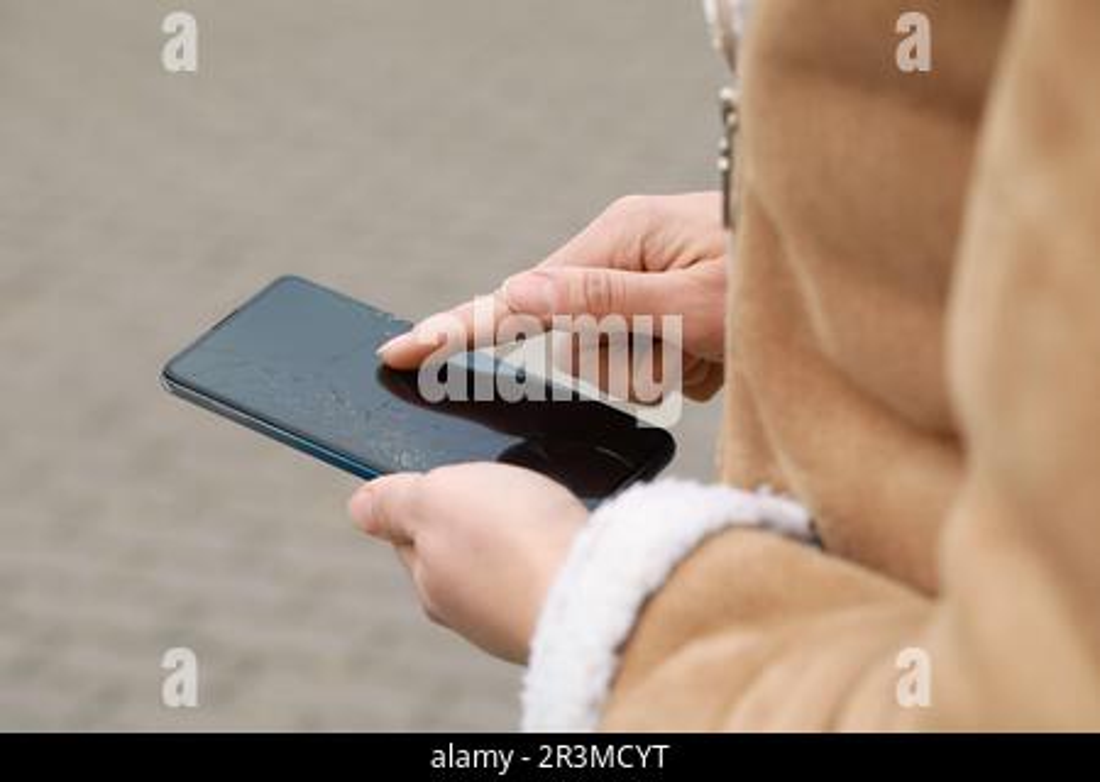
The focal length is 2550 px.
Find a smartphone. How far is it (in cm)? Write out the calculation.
Location: (387, 409)
Opposite edges: (177, 355), (666, 463)
Size in the image = sqrt((666 - 177)^2 + (463 - 355)^2) = 501 px
Physical size: about 14.5 cm
Depth = focal length * physical size / size in the image = 2550 * 14.5 / 501 = 73.8 cm
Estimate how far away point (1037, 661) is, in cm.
47.7
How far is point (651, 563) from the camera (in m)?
0.552
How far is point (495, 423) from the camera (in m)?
0.730
